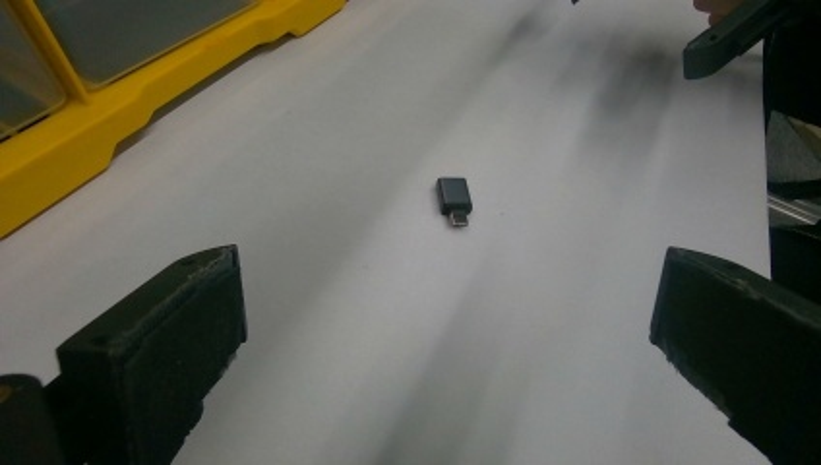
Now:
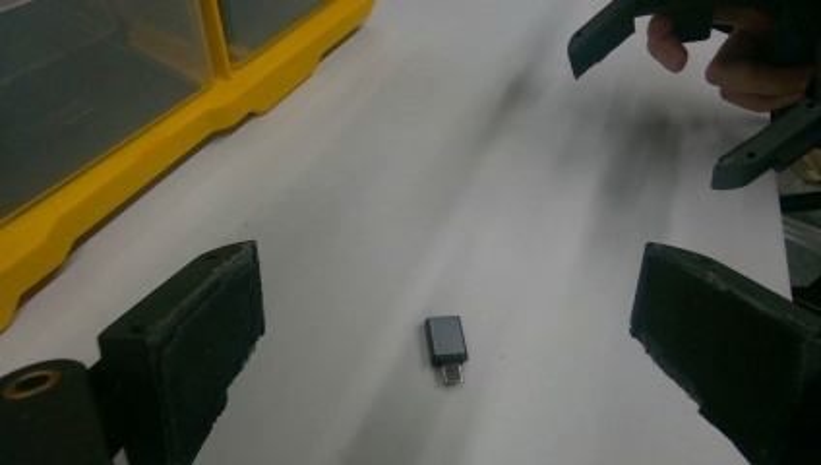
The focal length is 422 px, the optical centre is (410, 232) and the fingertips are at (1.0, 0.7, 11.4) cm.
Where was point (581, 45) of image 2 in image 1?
out of view
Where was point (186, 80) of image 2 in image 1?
out of view
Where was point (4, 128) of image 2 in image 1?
out of view
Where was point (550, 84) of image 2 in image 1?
[555, 23]
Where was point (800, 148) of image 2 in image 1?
[759, 30]
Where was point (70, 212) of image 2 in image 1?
[155, 82]
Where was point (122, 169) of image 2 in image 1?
[193, 56]
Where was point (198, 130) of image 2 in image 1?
[248, 39]
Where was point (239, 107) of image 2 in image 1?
[281, 23]
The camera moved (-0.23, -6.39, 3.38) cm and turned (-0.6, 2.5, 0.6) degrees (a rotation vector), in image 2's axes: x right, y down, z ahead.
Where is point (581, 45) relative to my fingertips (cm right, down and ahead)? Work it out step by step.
Same point in image 1: out of view, so can't triangulate
Depth ≈ 21.7 cm
Right of the camera = (x - centre x) * depth / focal length = (581 - 410) * 21.7 / 422 = 8.8 cm
Down from the camera = (y - centre y) * depth / focal length = (45 - 232) * 21.7 / 422 = -9.6 cm
From the fingertips = (right, down, depth) - fingertips = (8.8, -9.6, 21.7) - (1.0, 0.7, 11.4) = (7.8, -10.3, 10.3) cm
Between the fingers? no
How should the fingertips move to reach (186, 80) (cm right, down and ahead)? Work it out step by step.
Same point in image 1: out of view, so can't triangulate
Depth ≈ 18.8 cm
Right of the camera ≈ -10.1 cm
Down from the camera ≈ -6.9 cm
From the fingertips = (right, down, depth) - fingertips = (-10.1, -6.9, 18.8) - (1.0, 0.7, 11.4) = (-11.1, -7.6, 7.4) cm
Between the fingers? no
